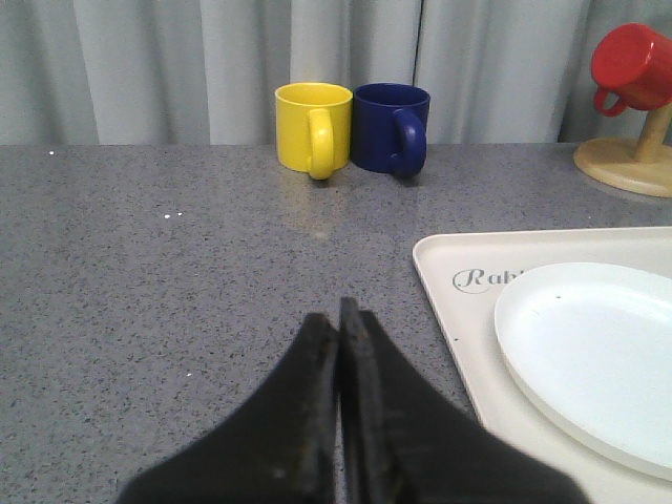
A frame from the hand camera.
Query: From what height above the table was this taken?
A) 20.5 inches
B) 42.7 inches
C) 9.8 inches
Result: C)
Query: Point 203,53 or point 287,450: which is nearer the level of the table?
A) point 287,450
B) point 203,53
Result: B)
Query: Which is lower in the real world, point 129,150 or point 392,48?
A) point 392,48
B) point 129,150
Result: B)
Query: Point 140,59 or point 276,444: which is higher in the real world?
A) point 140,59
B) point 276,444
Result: B)
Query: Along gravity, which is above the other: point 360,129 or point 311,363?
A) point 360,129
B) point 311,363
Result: B)
